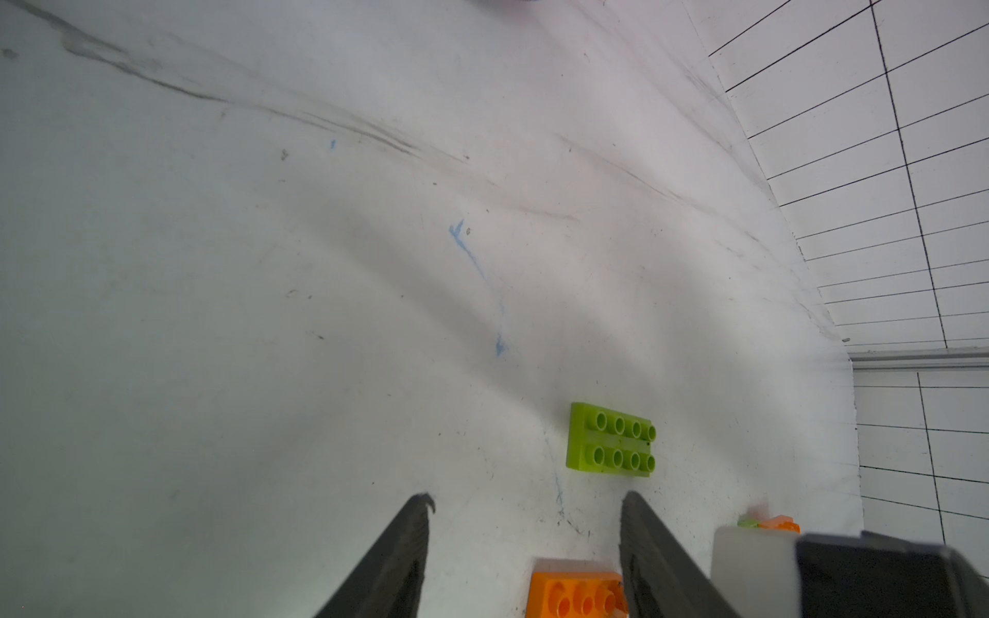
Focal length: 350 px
Query: To get my fingers lined up with the lime-green brick at pixel (606, 447), which way and how far do I move sideways? Say it as you would aloud.
Result: right: five centimetres
Query: How far forward of the tool tip is the lime-green brick at pixel (606, 447), along the tool axis? Say it as you would aloud.
Result: seven centimetres
